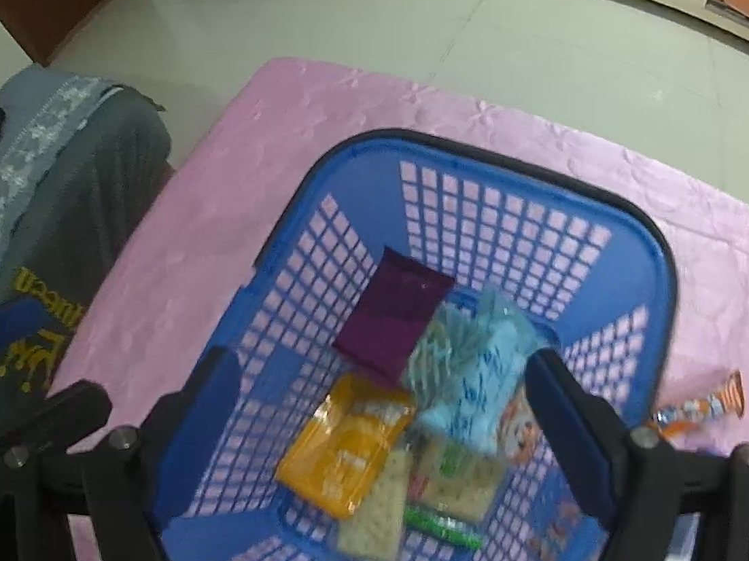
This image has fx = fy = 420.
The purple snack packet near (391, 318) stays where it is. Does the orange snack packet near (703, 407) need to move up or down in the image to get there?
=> Up
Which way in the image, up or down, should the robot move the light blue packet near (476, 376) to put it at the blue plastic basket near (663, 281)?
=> Up
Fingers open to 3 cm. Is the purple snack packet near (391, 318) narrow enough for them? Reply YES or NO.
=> NO
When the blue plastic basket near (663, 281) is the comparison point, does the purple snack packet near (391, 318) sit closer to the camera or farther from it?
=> Farther
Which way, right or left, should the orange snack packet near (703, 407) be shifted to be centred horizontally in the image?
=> Left
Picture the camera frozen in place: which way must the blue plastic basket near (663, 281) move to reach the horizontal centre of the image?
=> Left
